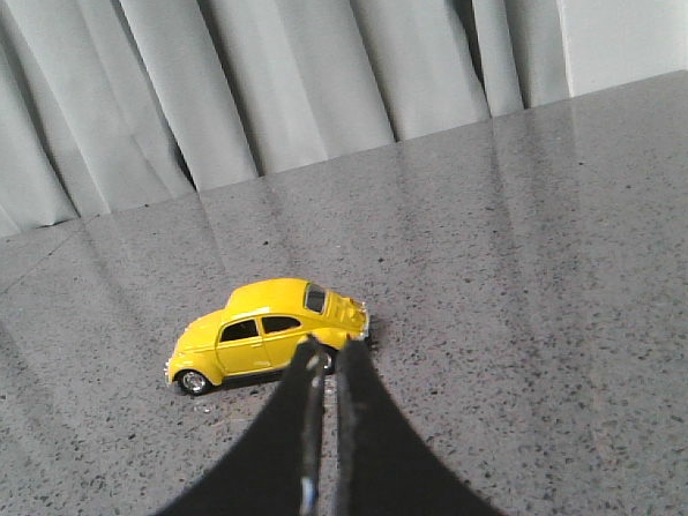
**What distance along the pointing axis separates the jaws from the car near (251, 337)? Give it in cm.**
The approach depth from the fingertips to the car near (251, 337) is about 15.0 cm.

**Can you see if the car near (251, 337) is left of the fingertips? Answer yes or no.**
yes

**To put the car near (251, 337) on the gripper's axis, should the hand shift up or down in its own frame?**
To aim directly at the car near (251, 337), the end effector must shift, in its own frame, down.

